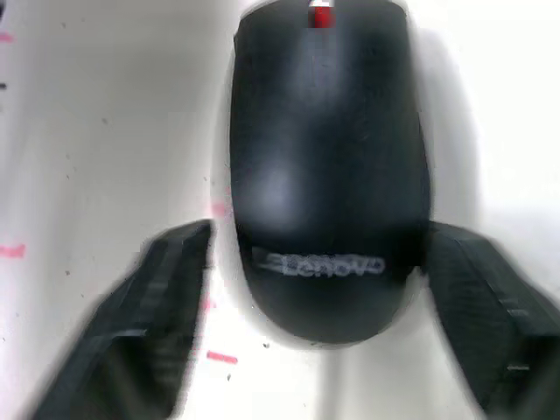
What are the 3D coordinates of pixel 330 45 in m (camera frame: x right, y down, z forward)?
(0.015, -0.050, 0.104)

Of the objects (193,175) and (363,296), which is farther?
(193,175)

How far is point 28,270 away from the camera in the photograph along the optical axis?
0.134 metres

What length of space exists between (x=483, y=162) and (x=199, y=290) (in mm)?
104

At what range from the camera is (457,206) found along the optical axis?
0.118m

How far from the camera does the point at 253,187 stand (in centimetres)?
10.2

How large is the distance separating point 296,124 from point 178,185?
5.6 cm

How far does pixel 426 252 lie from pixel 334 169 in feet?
0.116

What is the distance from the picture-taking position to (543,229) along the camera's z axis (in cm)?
11.3

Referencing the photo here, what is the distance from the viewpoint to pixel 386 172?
0.099 metres

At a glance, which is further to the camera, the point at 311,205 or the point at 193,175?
the point at 193,175

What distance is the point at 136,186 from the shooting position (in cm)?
13.4

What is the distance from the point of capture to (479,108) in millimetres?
123

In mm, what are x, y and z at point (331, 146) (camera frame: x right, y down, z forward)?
(15, -18, 99)

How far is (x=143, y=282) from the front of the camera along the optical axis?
0.221 ft

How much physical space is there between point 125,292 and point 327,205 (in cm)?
5.5

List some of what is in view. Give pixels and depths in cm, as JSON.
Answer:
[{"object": "red wheel", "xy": [321, 15], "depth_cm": 10.7}, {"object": "mouse cover", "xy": [328, 166], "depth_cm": 9.8}]

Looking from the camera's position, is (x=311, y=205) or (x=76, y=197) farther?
(x=76, y=197)
